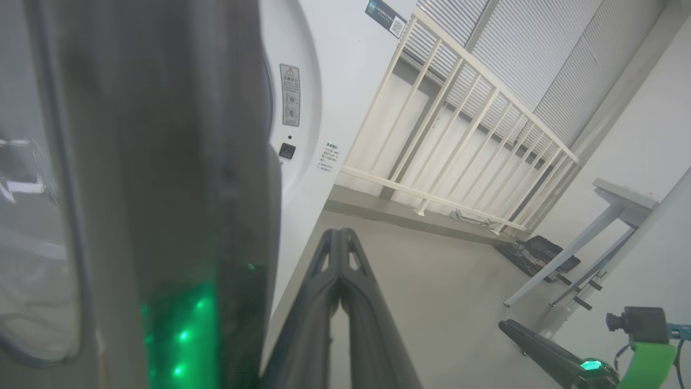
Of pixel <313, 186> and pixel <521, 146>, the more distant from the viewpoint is pixel <521, 146>.
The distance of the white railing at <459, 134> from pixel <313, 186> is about 1.28 m.
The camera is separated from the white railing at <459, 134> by 1.49 m.
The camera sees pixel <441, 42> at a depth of 1.13 m.
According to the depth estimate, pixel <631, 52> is 1.70 m from the camera.
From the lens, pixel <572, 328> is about 1.01 m away.
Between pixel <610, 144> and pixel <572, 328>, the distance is 1.58 m.
